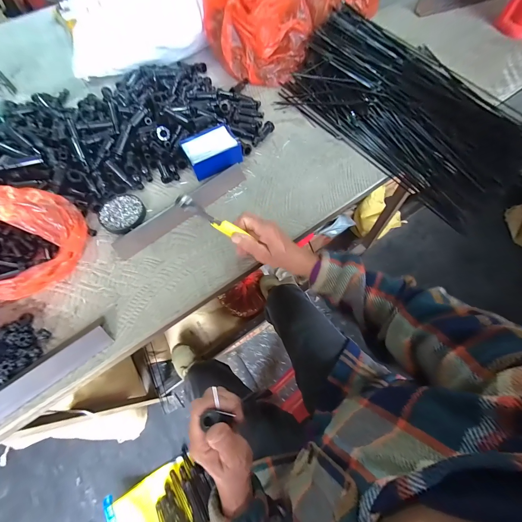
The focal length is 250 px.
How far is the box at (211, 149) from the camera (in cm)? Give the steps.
Opposite edges: (189, 161), (237, 139)
Physical size ~ 11.0 cm
Apparent size = sqrt((237 - 189)**2 + (161 - 139)**2) = 53 px
Depth = focal length * physical size / apparent size = 250 * 11.0 / 53 = 51.9 cm
